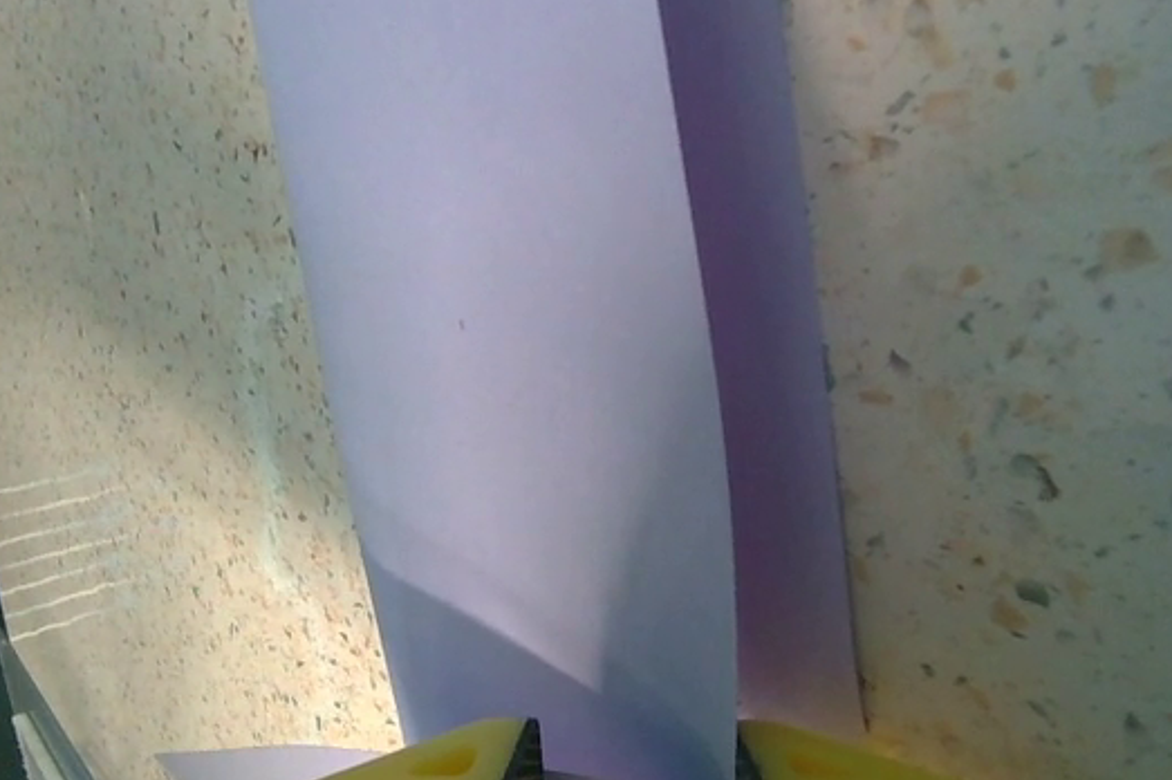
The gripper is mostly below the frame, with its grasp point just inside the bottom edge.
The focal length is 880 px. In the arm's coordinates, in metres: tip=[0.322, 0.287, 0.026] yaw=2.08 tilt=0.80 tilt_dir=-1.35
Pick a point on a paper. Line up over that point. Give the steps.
Paper: at (529, 84)
Going straight down, the gripper lands at: (683, 726)
Gap right in the image ≈ -0.024 m
Gap up in the image ≈ 0.070 m
Image right, in the arm's axes = (cos(yaw), sin(yaw)) = (cos(2.08), sin(2.08)) = (-0.487, 0.873)
Image up, in the arm's axes = (-sin(yaw), cos(yaw)) = (-0.873, -0.487)
Move = gap right × image right + gap up × image up = -0.024 × (-0.487, 0.873) + 0.070 × (-0.873, -0.487) = (-0.049, -0.055) m
Target = tip + move = (0.322, 0.287) + (-0.049, -0.055) = (0.273, 0.232) m
Distance to move = √((-0.049)² + (-0.055)²) = 0.074 m
Lined up to begin with (within 0.02 m)? 0.074 ≥ 0.02, so no
